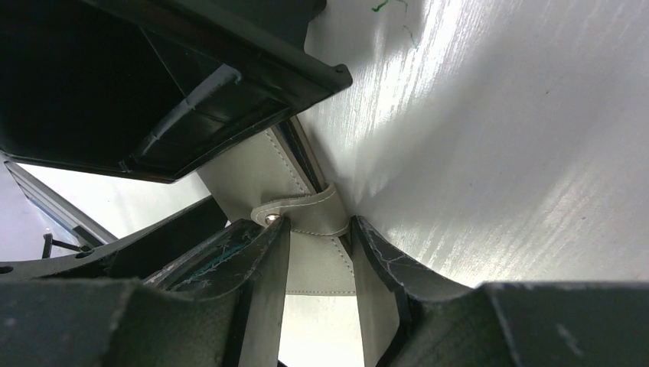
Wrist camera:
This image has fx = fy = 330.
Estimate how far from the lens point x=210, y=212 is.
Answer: Its depth is about 0.20 m.
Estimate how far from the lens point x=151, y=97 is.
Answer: Its depth is about 0.15 m.
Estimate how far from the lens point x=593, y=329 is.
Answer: Its depth is about 0.03 m.
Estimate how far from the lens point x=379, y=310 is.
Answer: Its depth is about 0.08 m.
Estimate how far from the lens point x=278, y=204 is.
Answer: Its depth is about 0.15 m.
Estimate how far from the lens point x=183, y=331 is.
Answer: Its depth is about 0.05 m.
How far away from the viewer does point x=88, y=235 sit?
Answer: Roughly 0.46 m from the viewpoint.
